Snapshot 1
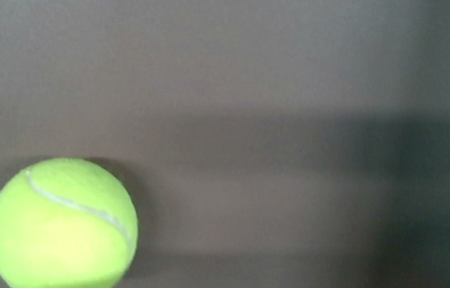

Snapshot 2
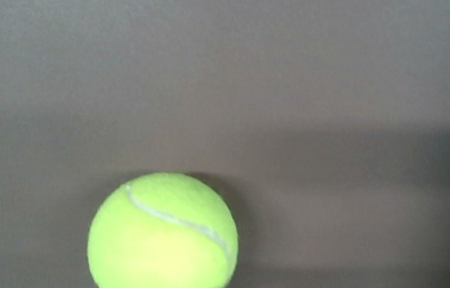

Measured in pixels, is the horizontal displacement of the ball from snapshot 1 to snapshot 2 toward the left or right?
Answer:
right
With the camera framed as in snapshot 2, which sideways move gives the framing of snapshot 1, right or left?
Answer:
right
